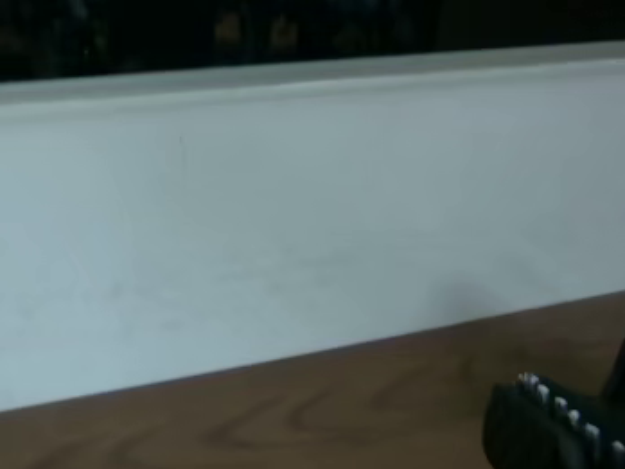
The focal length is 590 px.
Q: Is the point at (491,311) set back farther from the camera than the point at (83,410)? Format: JSON
A: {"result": true}
Q: What's farther from the viewpoint: the point at (24,466) or the point at (396,292)? Format: JSON
A: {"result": "point at (396,292)"}
Q: Guess how far the point at (162,320) is from the lens. Answer in cm. No need to be exact. Format: JSON
A: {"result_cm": 68}
Q: Distance of the point at (469,53) from the lens in cm? No need to be exact. Format: JSON
A: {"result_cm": 74}
Q: If I'm looking through this camera, how far away is the point at (207,245) in cm? No need to be exact. Format: JSON
A: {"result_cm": 66}
Q: Judging from the image, how far is the point at (491,311) from the point at (24,466) in cm? No need to be exact. Format: JSON
A: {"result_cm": 66}
